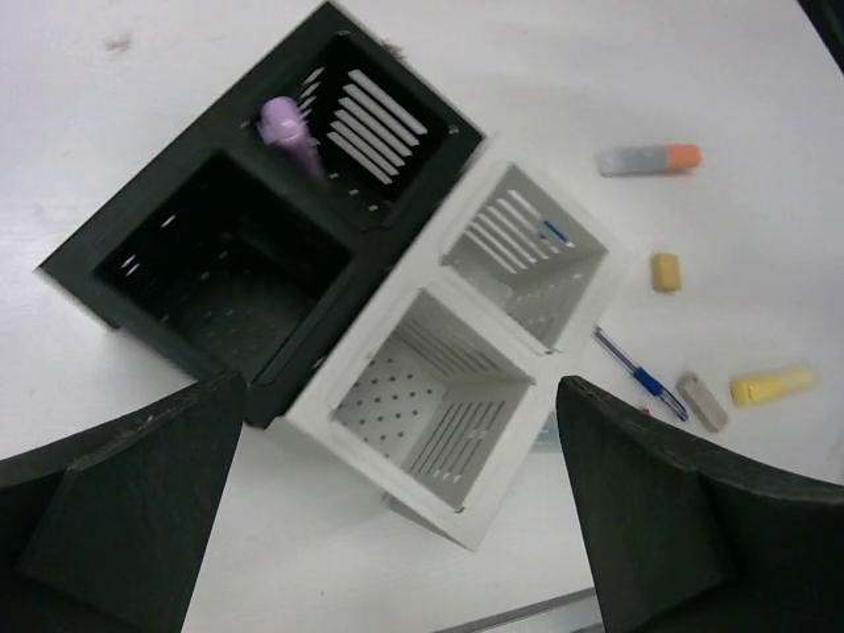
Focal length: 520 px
<question>Were the pink highlighter @ <290, 132> and the orange-capped highlighter @ <646, 160> swapped, would the camera then see the pink highlighter @ <290, 132> to the right or left of the orange-capped highlighter @ <646, 160>?</question>
<answer>right</answer>
<question>Would it be wrong to say the pink highlighter @ <290, 132> is in the left half of the picture?</question>
<answer>no</answer>
<question>Is the orange-capped highlighter @ <646, 160> closest to the left or right edge of the photo?</question>
<answer>right</answer>
